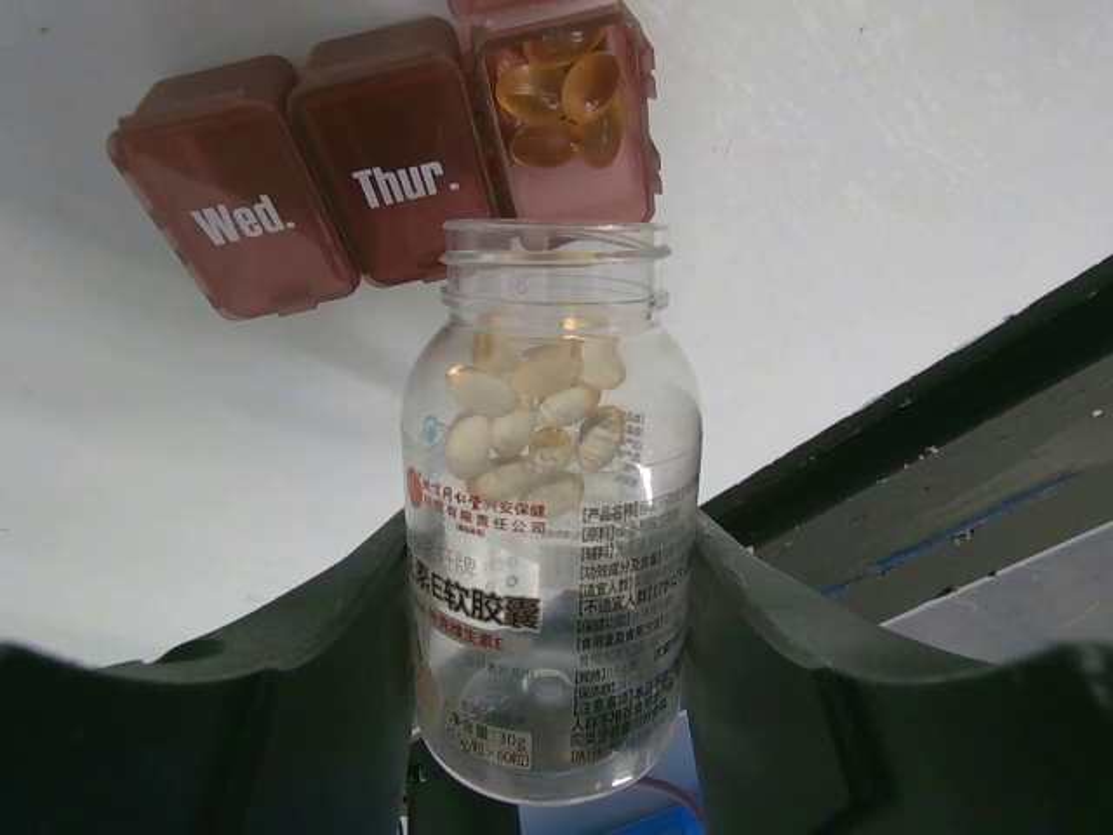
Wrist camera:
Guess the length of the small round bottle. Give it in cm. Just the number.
9
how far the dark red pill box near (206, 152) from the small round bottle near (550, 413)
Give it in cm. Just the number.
7
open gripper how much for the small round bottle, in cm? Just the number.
5
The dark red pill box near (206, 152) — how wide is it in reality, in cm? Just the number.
3
